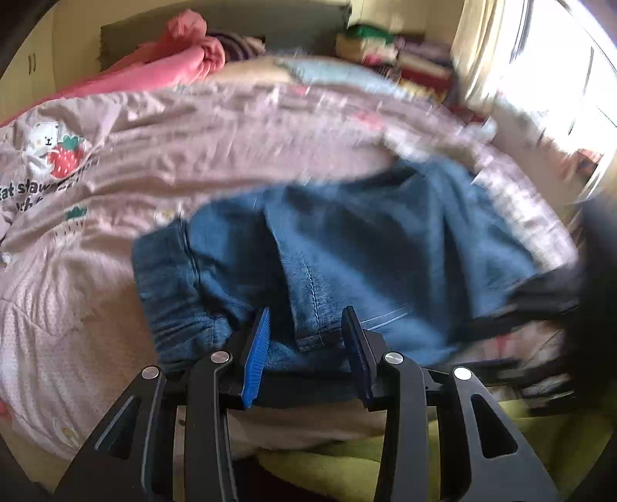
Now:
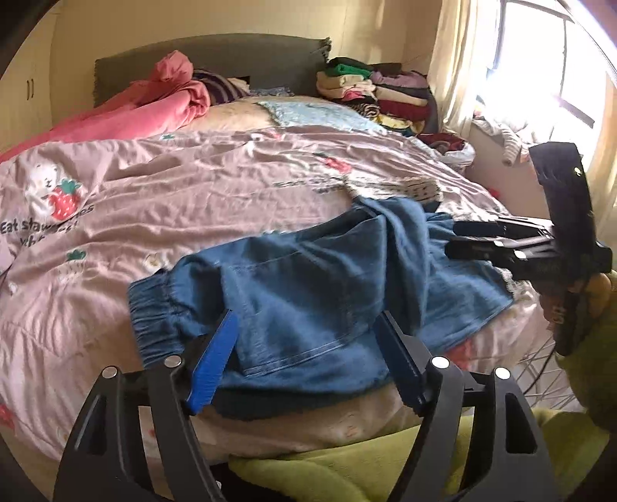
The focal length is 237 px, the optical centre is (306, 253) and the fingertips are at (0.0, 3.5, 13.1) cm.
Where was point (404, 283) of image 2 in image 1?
[459, 249]
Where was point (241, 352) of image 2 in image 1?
[295, 315]
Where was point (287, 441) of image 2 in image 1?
[328, 430]
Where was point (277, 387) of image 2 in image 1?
[329, 365]
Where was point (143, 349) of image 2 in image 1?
[156, 322]
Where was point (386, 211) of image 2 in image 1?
[434, 171]
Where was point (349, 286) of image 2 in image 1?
[404, 248]
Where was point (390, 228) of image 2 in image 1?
[441, 189]
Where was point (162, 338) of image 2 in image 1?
[179, 304]
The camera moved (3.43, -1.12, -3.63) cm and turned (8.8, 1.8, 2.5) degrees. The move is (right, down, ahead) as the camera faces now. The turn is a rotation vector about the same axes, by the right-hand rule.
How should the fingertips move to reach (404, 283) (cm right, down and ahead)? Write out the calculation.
Match in image 1: (459, 249)
Lens distortion: too large to triangulate
Depth ≈ 23.3 cm
Right of the camera ≈ 10.4 cm
Down from the camera ≈ 3.1 cm
Offset = (right, down, depth) - fingertips = (10.4, 3.1, 23.3) - (0.0, 3.5, 13.1) = (10.4, -0.4, 10.2) cm
If I closed now, would that point be between the fingertips? no
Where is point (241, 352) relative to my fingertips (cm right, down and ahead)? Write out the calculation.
Match in image 1: (295, 315)
Lens distortion: too large to triangulate
Depth ≈ 15.5 cm
Right of the camera ≈ -4.6 cm
Down from the camera ≈ 7.1 cm
Offset = (right, down, depth) - fingertips = (-4.6, 7.1, 15.5) - (0.0, 3.5, 13.1) = (-4.6, 3.6, 2.4) cm
If I closed now, would that point be between the fingertips? no
